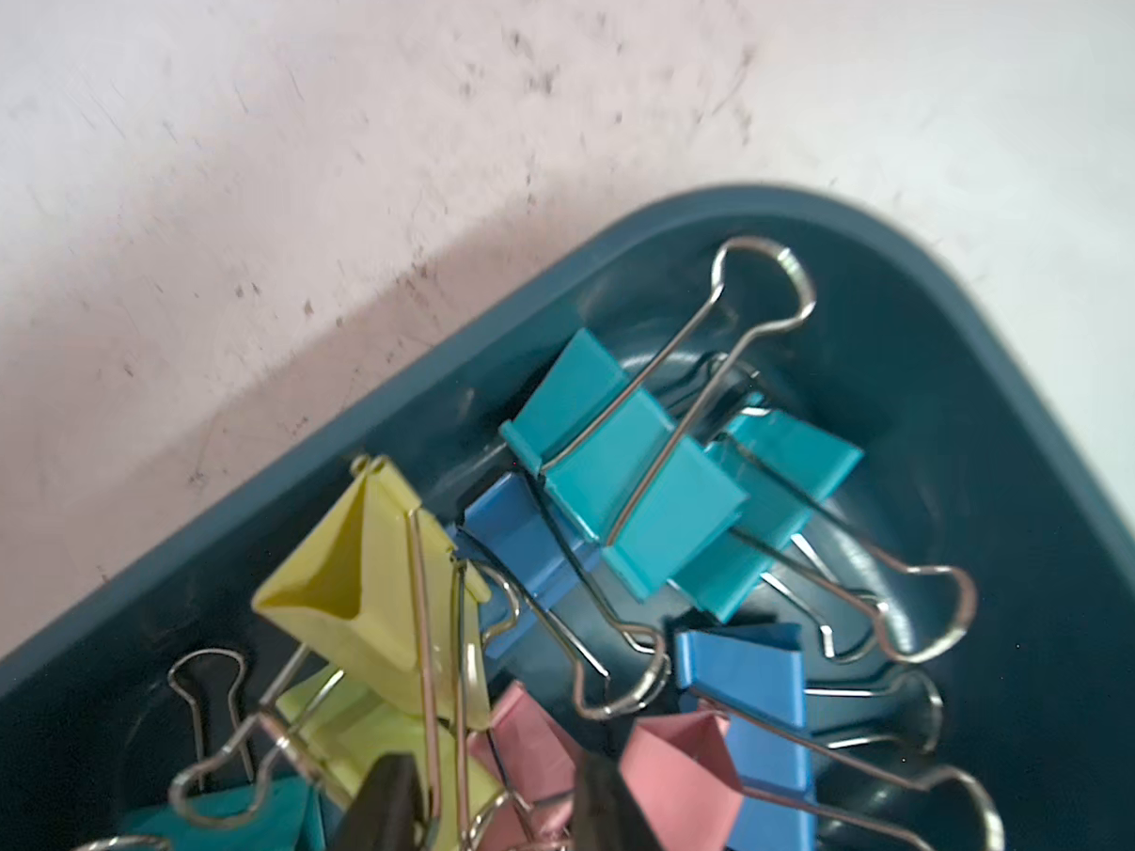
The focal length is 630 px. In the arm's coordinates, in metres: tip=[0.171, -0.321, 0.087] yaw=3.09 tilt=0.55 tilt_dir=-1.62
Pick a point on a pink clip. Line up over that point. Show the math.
Pink clip: at (677, 766)
Going straight down, the gripper lands at: (489, 678)
Gap right in the image ≈ 0.043 m
Gap up in the image ≈ -0.016 m
Image right, in the arm's axes = (cos(yaw), sin(yaw)) = (cos(3.09), sin(3.09)) = (-0.999, 0.052)
Image up, in the arm's axes = (-sin(yaw), cos(yaw)) = (-0.052, -0.999)
Move = gap right · image right + gap up · image up = 0.043 · (-0.999, 0.052) + (-0.016) · (-0.052, -0.999) = (-0.042, 0.018) m
Goal = tip + move = (0.171, -0.321) + (-0.042, 0.018) = (0.129, -0.303) m
Distance to move = √((-0.042)² + 0.018²) = 0.046 m
Already lined up (within 0.02 m)? 0.046 ≥ 0.02, so no
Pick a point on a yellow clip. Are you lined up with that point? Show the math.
Yellow clip: at (338, 598)
Going straight down, the gripper lands at: (489, 678)
Gap right in the image ≈ -0.030 m
Gap up in the image ≈ 0.022 m
Image right, in the arm's axes = (cos(yaw), sin(yaw)) = (cos(3.09), sin(3.09)) = (-0.999, 0.052)
Image up, in the arm's axes = (-sin(yaw), cos(yaw)) = (-0.052, -0.999)
Move = gap right · image right + gap up · image up = -0.030 · (-0.999, 0.052) + 0.022 · (-0.052, -0.999) = (0.029, -0.024) m
Goal = tip + move = (0.171, -0.321) + (0.029, -0.024) = (0.200, -0.345) m
Distance to move = √(0.029² + (-0.024)²) = 0.038 m
Lined up (within 0.02 m)? 0.038 ≥ 0.02, so no
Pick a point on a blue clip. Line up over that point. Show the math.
Blue clip: at (740, 665)
Going straight down, the gripper lands at: (489, 678)
Gap right in the image ≈ 0.064 m
Gap up in the image ≈ 0.001 m
Image right, in the arm's axes = (cos(yaw), sin(yaw)) = (cos(3.09), sin(3.09)) = (-0.999, 0.052)
Image up, in the arm's axes = (-sin(yaw), cos(yaw)) = (-0.052, -0.999)
Move = gap right · image right + gap up · image up = 0.064 · (-0.999, 0.052) + 0.001 · (-0.052, -0.999) = (-0.064, 0.002) m
Goal = tip + move = (0.171, -0.321) + (-0.064, 0.002) = (0.107, -0.319) m
Distance to move = √((-0.064)² + 0.002²) = 0.064 m
Already lined up (within 0.02 m)? 0.064 ≥ 0.02, so no
